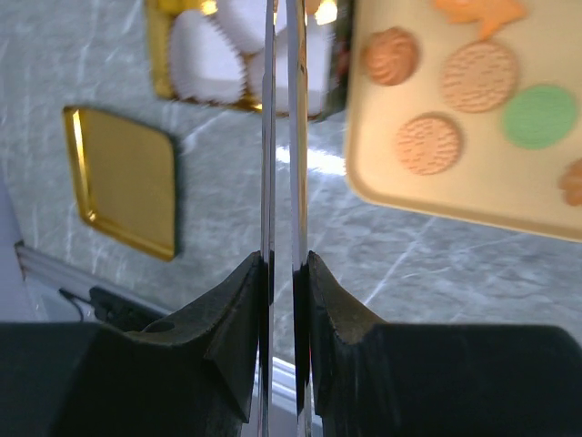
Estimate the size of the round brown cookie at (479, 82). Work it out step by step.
Actual span ≈ 4.7 cm
Edge pixels: (479, 42), (479, 111)
Apparent span = 111 - 42 = 69 px
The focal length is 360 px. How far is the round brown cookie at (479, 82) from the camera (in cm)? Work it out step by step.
Distance = focal length * actual span / apparent span = 360 * 4.7 / 69 = 24.5 cm
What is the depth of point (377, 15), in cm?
27.2
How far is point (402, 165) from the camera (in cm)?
30.8
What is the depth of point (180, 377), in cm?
5.2
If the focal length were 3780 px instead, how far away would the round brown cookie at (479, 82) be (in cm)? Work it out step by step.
Distance = focal length * actual span / apparent span = 3780 * 4.7 / 69 = 257.5 cm
